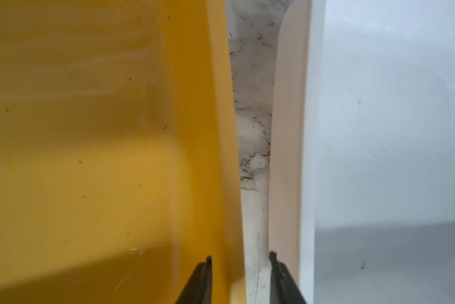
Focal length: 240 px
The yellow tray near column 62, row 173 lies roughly 0.110 meters from the fingertips.
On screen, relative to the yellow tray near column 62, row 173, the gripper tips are lower.
